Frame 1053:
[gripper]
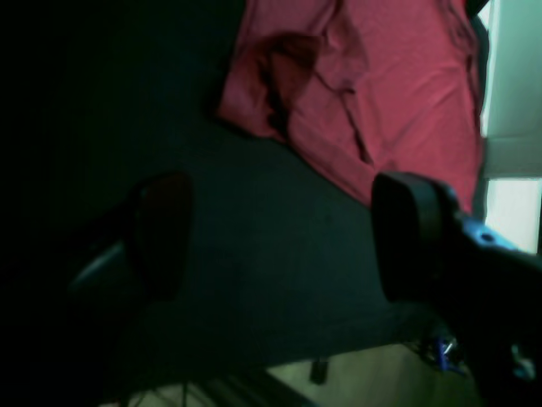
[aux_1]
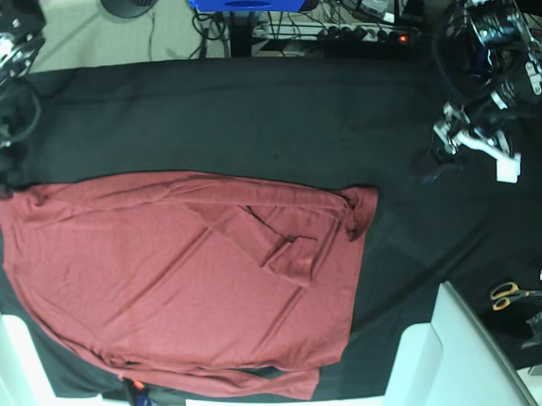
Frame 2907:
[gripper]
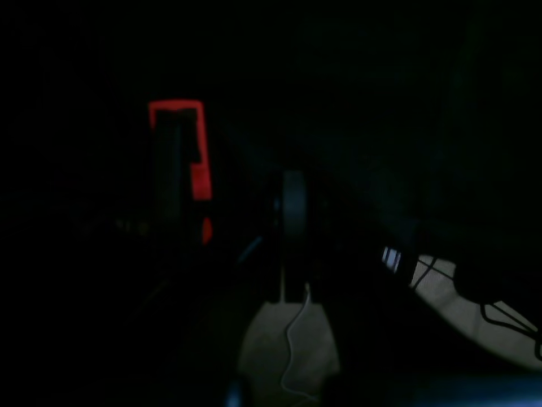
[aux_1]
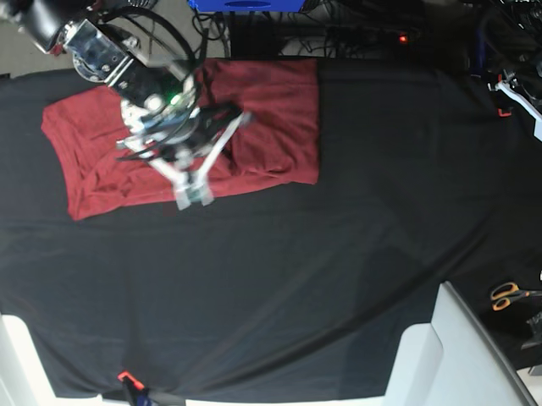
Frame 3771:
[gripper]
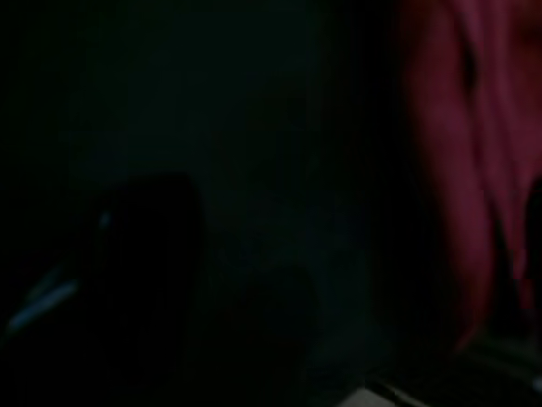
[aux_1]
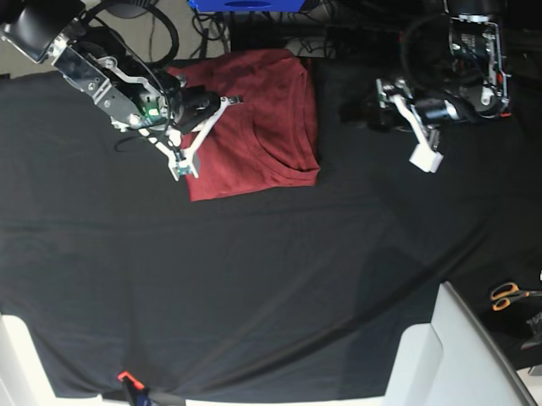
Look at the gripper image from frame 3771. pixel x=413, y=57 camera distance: 16.2 cm
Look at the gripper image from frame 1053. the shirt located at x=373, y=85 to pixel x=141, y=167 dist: 31.0 cm
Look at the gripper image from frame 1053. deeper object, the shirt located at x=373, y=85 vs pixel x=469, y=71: pixel x=469, y=71
